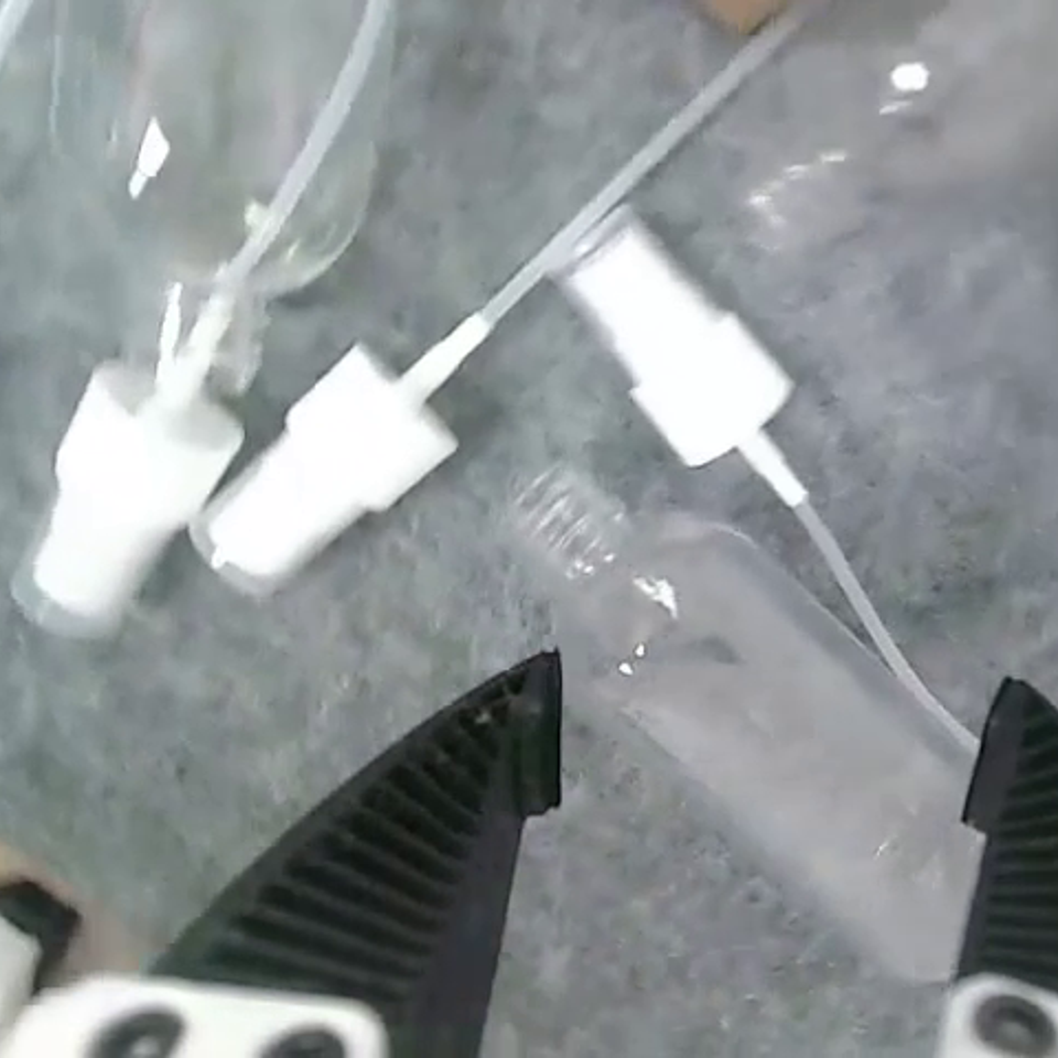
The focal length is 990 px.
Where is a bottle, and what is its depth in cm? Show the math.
Position in the image: (704, 655)
Opposite edges: (690, 787), (831, 618)
Apparent span = sqrt((831 - 690)**2 + (787 - 618)**2) = 220 px
Actual span ~ 4.5 cm
Distance from the camera = focal length * actual span / apparent span = 990 * 4.5 / 220 = 20.2 cm
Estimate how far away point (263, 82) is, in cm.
16.1
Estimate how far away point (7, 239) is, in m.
0.160
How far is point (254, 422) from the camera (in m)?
0.173
